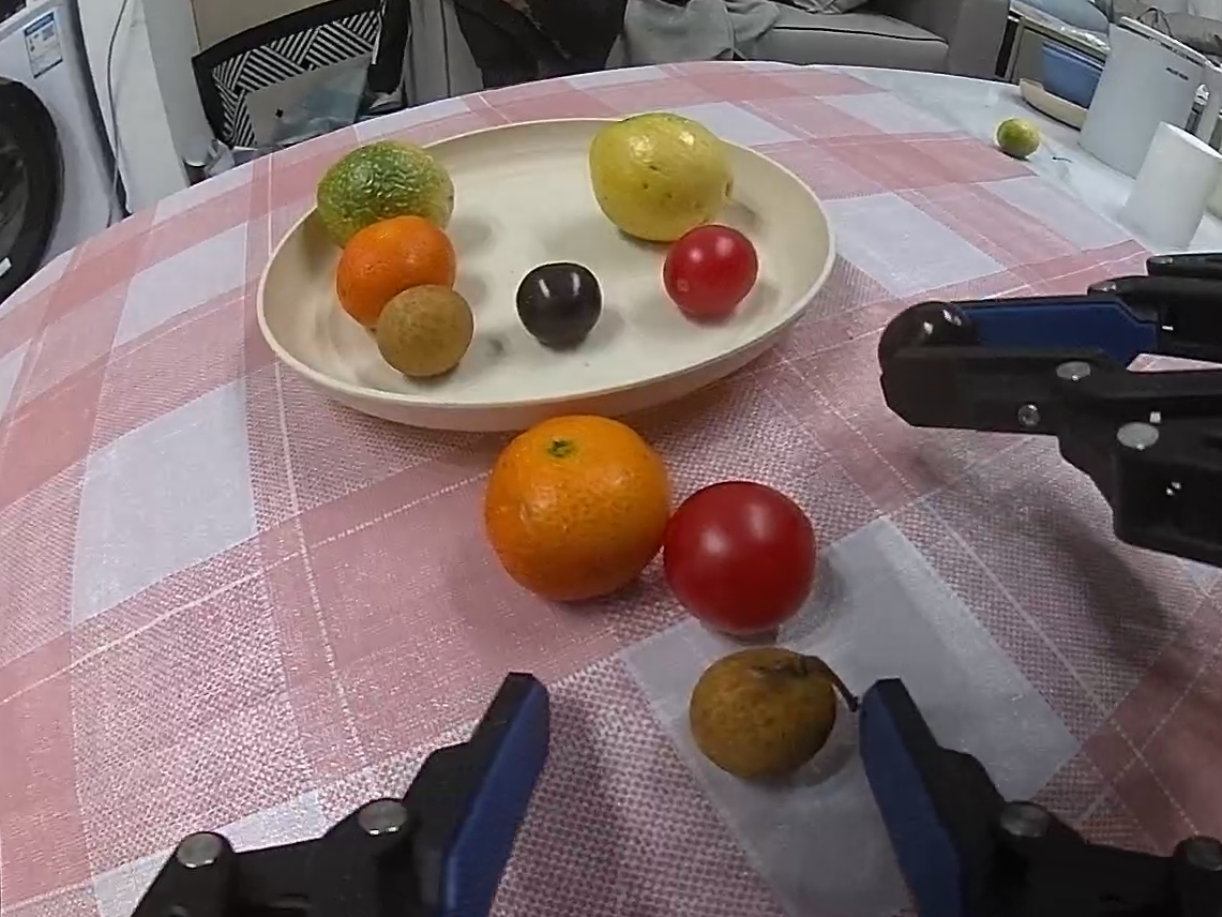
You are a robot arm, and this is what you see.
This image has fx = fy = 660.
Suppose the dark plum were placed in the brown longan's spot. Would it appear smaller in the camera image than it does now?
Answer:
No.
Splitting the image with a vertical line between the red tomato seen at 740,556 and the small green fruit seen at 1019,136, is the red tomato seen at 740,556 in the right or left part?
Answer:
Left.
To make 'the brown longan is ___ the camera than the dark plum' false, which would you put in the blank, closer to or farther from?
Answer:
Farther from.
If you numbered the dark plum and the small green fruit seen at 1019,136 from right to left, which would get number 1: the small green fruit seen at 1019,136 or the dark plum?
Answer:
The small green fruit.
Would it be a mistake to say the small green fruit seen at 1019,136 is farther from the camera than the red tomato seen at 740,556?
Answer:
No.
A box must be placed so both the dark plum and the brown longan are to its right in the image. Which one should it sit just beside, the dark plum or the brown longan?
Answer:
The dark plum.
